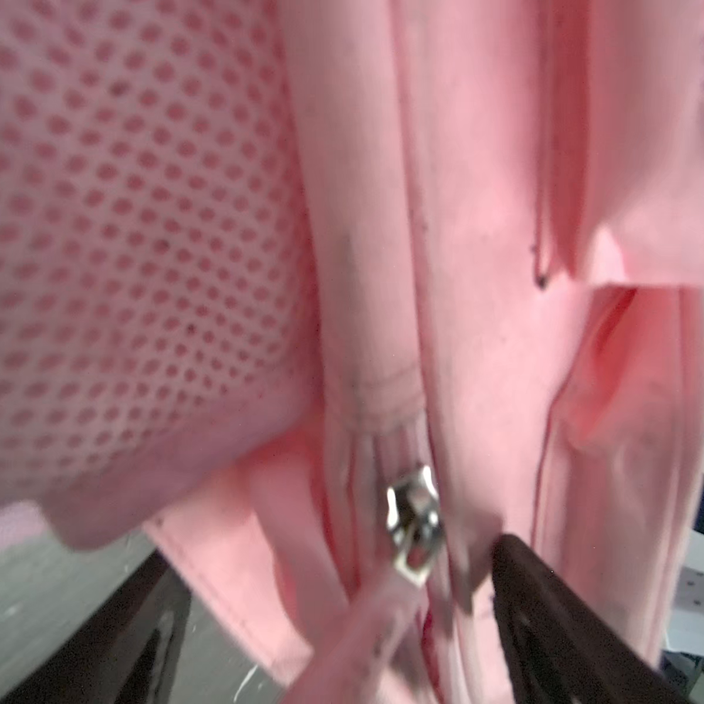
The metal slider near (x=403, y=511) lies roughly 1 in from the fingertips.
